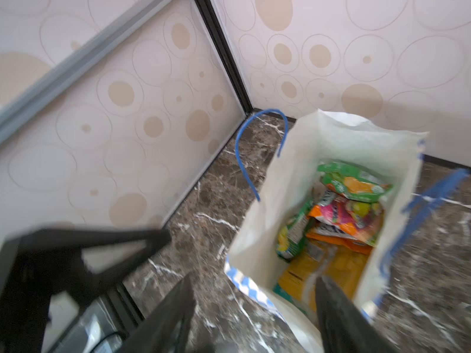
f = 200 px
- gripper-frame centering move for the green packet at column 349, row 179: right: 0.177 metres, down: 0.090 metres
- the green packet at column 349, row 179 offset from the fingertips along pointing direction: 0.273 metres
